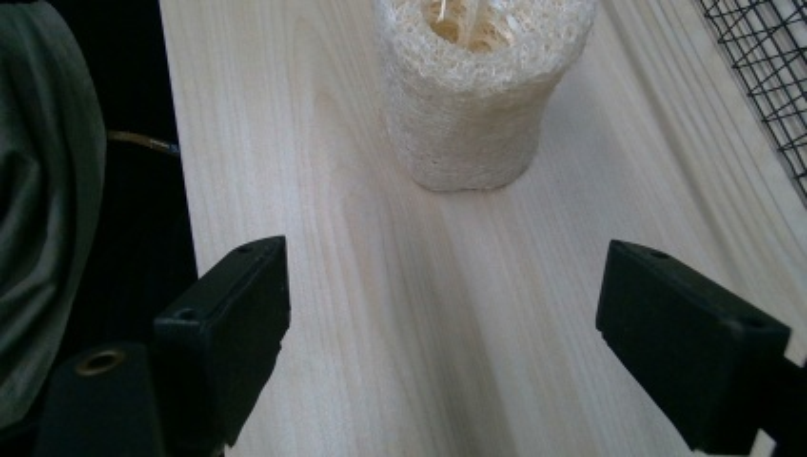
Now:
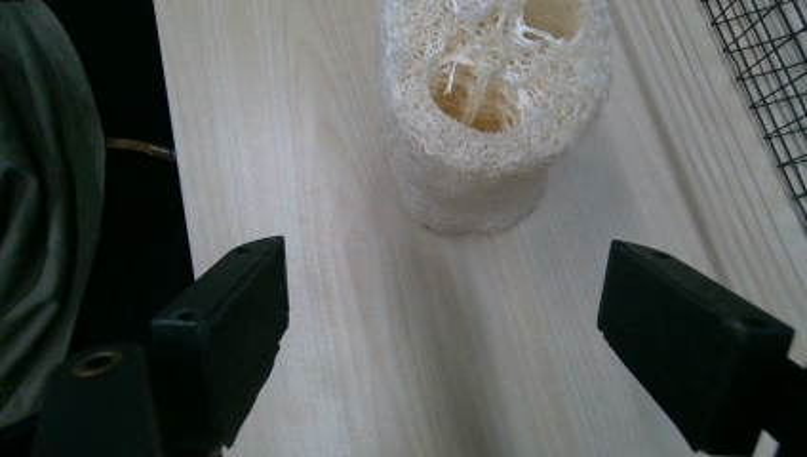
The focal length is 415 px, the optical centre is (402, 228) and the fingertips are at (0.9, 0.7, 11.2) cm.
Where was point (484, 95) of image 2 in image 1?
[474, 26]
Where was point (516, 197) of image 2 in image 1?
[509, 138]
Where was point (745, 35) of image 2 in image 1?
[724, 1]
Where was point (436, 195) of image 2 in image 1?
[432, 136]
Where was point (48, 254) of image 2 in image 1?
[47, 237]
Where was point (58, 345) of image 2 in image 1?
[53, 329]
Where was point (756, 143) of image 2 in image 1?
[741, 101]
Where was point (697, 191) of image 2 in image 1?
[686, 147]
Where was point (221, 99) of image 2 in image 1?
[222, 73]
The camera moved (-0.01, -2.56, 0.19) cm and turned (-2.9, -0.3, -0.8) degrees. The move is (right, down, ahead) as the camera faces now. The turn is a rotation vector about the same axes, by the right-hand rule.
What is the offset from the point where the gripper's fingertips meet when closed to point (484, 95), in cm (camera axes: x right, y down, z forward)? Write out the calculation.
Same point in image 1: (474, 26)
Lens distortion: small
Without the rotation = (474, 26) rotated by (2.9, 0.3, 0.8) degrees = (481, 0)
Shift in y = 0 - 95 = -95 px
Pixels from centre = 0 - 228 = -228 px
Depth = (focal length · move down - pixels from centre · move ahead) / shift = (415 · (-2.56) - (-228) · 0.19) / (-95) = (-1062.4 - (-43.32)) / (-95) = -1019.08 / (-95) = 10.7 cm
Right of the camera = (x - centre x) · depth / focal length = (484 - 402) · 10.7 / 415 = 2.1 cm
Down from the camera = (y - centre y) · depth / focal length = (95 - 228) · 10.7 / 415 = -3.4 cm
From the fingertips = (right, down, depth) - fingertips = (2.1, -3.4, 10.7) - (0.9, 0.7, 11.2) = (1.2, -4.1, -0.5) cm
Would closing now pinch that exact spot? no
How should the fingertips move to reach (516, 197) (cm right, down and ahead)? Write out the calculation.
Same point in image 1: (509, 138)
Lens distortion: small
Without the rotation = (509, 138) rotated by (2.9, 0.3, 0.8) degrees = (514, 117)
Shift in y = 117 - 197 = -80 px
Pixels from centre = 117 - 228 = -111 px
Depth = (focal length · move down - pixels from centre · move ahead) / shift = (415 · (-2.56) - (-111) · 0.19) / (-80) = (-1062.4 - (-21.09)) / (-80) = -1041.31 / (-80) = 13.0 cm
Right of the camera = (x - centre x) · depth / focal length = (516 - 402) · 13.0 / 415 = 3.6 cm
Down from the camera = (y - centre y) · depth / focal length = (197 - 228) · 13.0 / 415 = -1.0 cm
From the fingertips = (right, down, depth) - fingertips = (3.6, -1.0, 13.0) - (0.9, 0.7, 11.2) = (2.7, -1.7, 1.8) cm
Would closing now pinch that exact spot? no
